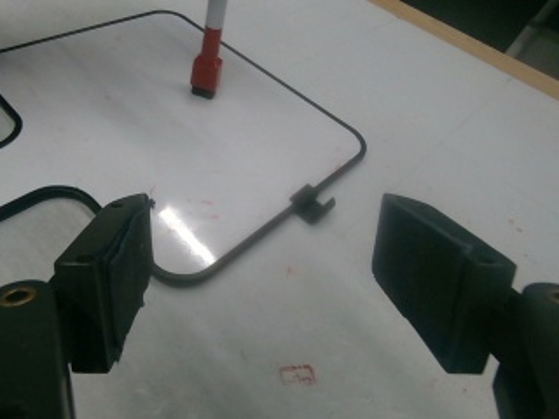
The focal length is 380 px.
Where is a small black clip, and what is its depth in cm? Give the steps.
Pixel: (311, 210)
Opposite edges: (300, 191), (323, 214)
Span in the image = sqrt((323 - 300)^2 + (214 - 191)^2) = 33 px
Physical span ≈ 1.7 cm
Depth = focal length * physical span / span in the image = 380 * 1.7 / 33 = 19.6 cm
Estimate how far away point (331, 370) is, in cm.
14.9
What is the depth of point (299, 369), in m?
0.148
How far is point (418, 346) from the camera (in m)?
0.161
